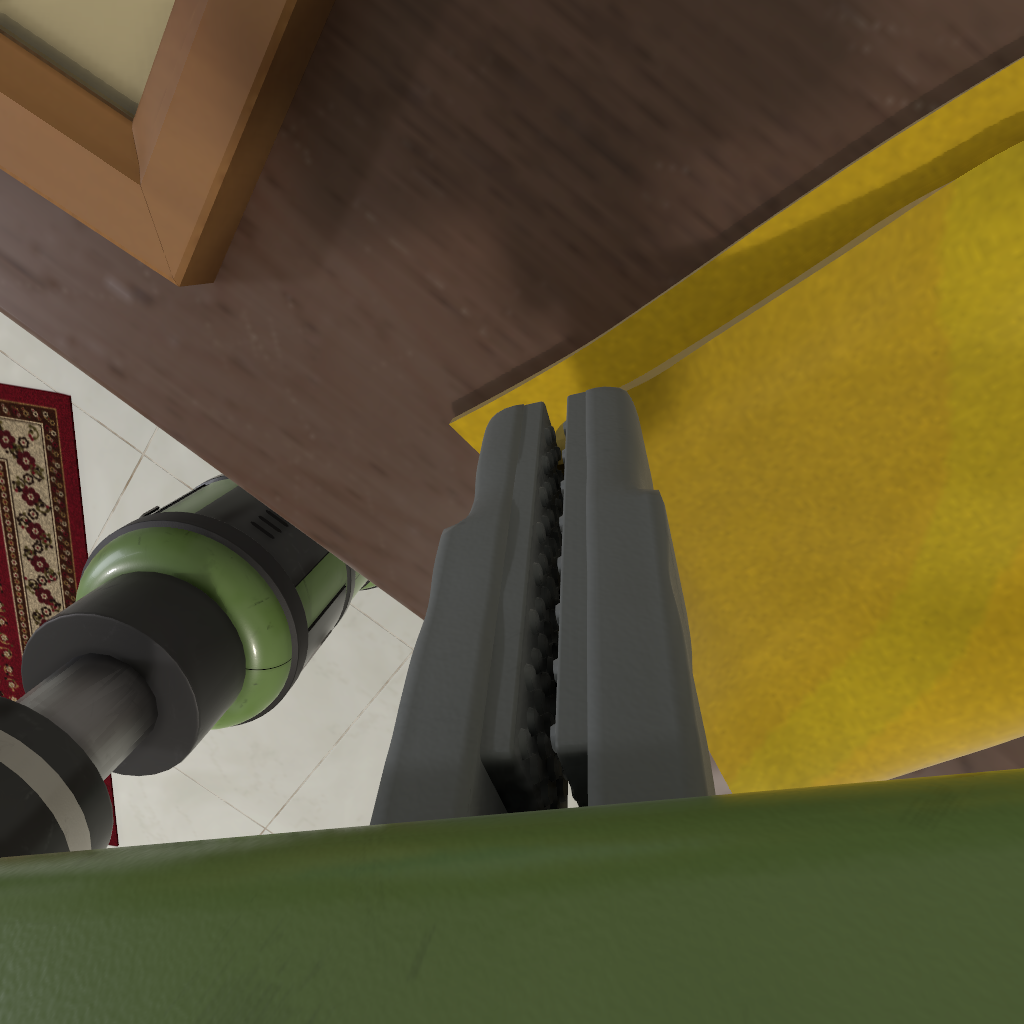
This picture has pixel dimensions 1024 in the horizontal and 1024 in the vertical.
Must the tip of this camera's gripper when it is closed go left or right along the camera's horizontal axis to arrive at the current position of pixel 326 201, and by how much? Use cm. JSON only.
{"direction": "left", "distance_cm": 5.4}

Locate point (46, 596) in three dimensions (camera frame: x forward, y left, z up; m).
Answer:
(1.232, 0.788, -0.143)

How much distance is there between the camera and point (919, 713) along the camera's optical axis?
0.166 meters

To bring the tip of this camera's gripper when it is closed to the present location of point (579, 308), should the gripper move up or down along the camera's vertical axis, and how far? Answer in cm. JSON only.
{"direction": "up", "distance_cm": 2.4}

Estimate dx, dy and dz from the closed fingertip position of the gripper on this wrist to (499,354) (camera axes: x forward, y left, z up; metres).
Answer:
(0.027, 0.015, 0.015)

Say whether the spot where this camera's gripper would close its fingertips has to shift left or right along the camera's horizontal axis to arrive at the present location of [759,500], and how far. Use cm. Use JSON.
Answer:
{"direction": "right", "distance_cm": 4.1}

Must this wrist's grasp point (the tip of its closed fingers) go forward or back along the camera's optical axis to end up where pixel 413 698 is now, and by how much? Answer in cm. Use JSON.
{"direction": "back", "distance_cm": 6.7}

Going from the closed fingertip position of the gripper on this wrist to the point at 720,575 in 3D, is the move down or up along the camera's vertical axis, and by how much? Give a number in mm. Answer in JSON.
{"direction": "down", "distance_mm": 36}

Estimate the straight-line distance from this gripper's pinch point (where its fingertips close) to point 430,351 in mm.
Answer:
46

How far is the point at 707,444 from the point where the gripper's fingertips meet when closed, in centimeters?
2.9

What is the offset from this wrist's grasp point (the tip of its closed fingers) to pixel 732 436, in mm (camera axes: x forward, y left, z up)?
(4, -33, -7)

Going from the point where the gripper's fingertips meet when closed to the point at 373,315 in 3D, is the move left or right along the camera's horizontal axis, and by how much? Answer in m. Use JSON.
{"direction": "left", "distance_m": 0.045}

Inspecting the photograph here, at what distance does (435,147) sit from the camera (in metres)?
0.157

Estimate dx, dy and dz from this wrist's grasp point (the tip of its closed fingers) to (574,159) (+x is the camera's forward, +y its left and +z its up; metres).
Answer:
(0.010, -0.001, 0.053)

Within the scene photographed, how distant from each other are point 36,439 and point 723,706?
124.6 cm

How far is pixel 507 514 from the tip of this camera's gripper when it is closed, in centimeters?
5.2

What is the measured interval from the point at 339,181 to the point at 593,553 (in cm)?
12.0

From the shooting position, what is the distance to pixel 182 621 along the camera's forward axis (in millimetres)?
423

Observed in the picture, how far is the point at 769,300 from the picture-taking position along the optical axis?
14.1 cm

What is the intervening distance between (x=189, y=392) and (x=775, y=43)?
6.05 inches
